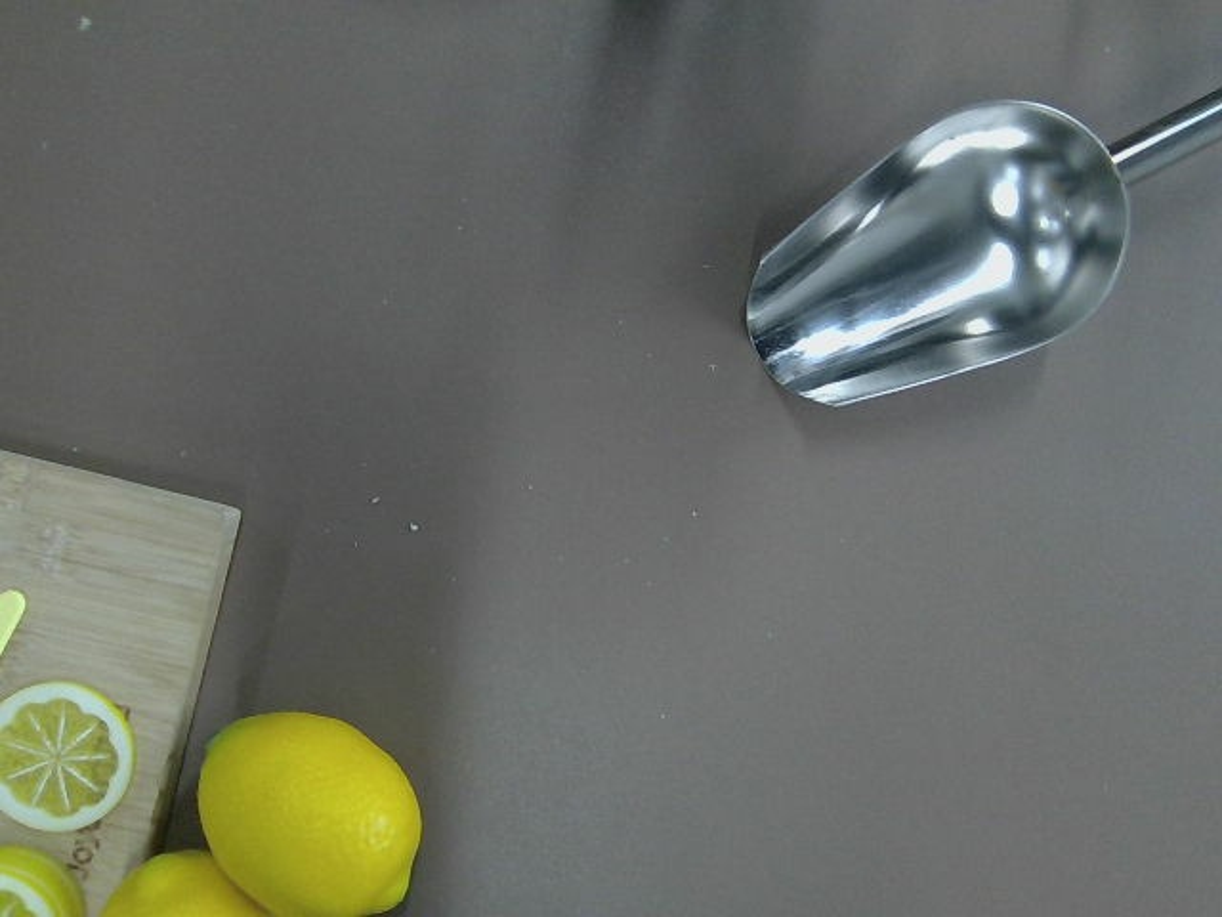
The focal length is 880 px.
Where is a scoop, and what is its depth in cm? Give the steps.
Position in the image: (936, 251)
Edge pixels: (938, 121), (1049, 343)
Size in the image = sqrt((1049 - 938)**2 + (343 - 121)**2) = 248 px
True size ~ 9.9 cm
Distance = focal length * true size / size in the image = 880 * 9.9 / 248 = 35.1 cm
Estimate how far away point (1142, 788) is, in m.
0.389
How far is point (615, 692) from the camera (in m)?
0.376
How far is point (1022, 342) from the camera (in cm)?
35.8
